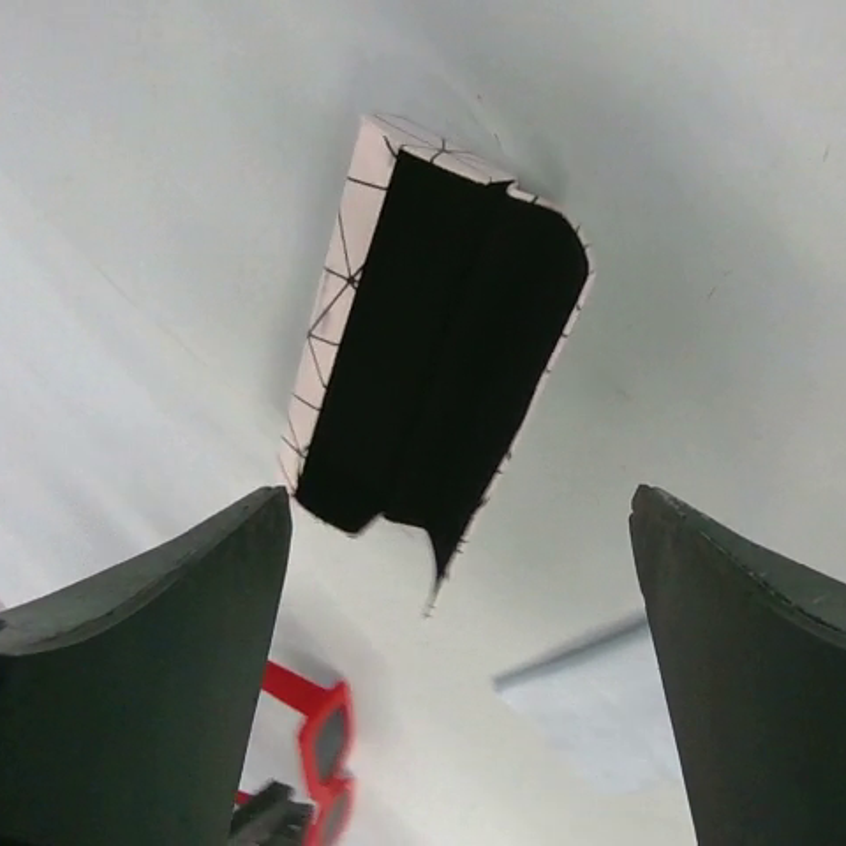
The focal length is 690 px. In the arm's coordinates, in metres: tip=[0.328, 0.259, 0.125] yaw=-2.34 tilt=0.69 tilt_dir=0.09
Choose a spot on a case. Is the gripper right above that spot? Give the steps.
Case: at (430, 388)
Spot straight below the gripper: (638, 352)
Gap right in the picture ≈ -0.075 m
Gap up in the picture ≈ -0.024 m
Picture right, in the arm's axes = (cos(yaw), sin(yaw)) = (cos(-2.34), sin(-2.34)) = (-0.696, -0.718)
Picture up, in the arm's axes = (-sin(yaw), cos(yaw)) = (0.718, -0.696)
Move = gap right * picture right + gap up * picture up = -0.075 * (-0.696, -0.718) + (-0.024) * (0.718, -0.696) = (0.035, 0.071) m
New position = tip + move = (0.328, 0.259) + (0.035, 0.071) = (0.363, 0.330) m
Length of the move = sqrt(0.035^2 + 0.071^2) = 0.079 m
Lined up (within 0.02 m)? 0.079 >= 0.02, so no
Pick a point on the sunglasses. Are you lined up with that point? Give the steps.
Sunglasses: at (316, 758)
Spot straight below the gripper: (638, 352)
Gap right in the picture ≈ -0.143 m
Gap up in the picture ≈ -0.252 m
Picture right, in the arm's axes = (cos(yaw), sin(yaw)) = (cos(-2.34), sin(-2.34)) = (-0.696, -0.718)
Picture up, in the arm's axes = (-sin(yaw), cos(yaw)) = (0.718, -0.696)
Move = gap right * picture right + gap up * picture up = -0.143 * (-0.696, -0.718) + (-0.252) * (0.718, -0.696) = (-0.081, 0.278) m
New position = tip + move = (0.328, 0.259) + (-0.081, 0.278) = (0.247, 0.537) m
Length of the move = sqrt((-0.081)^2 + 0.278^2) = 0.290 m
Lined up (within 0.02 m)? 0.290 >= 0.02, so no
